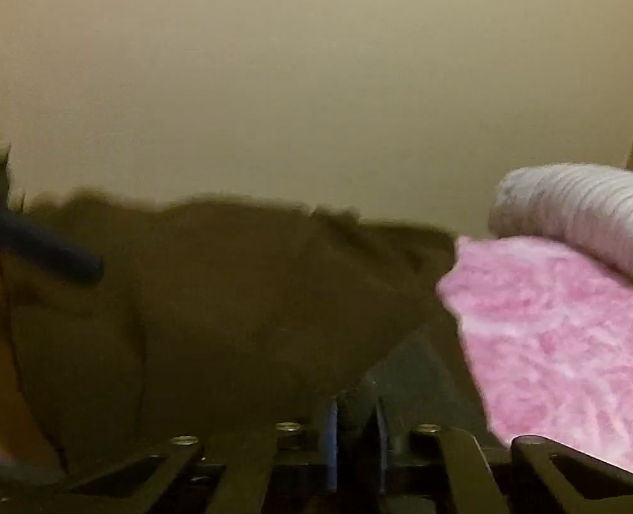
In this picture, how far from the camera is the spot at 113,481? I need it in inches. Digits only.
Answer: 2.7
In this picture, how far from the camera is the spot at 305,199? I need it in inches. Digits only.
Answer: 46.1
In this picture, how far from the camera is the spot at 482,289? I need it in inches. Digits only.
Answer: 13.9
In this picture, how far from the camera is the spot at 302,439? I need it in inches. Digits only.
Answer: 3.7
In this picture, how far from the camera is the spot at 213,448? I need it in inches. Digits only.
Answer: 3.4
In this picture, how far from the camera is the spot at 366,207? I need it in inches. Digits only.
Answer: 48.2
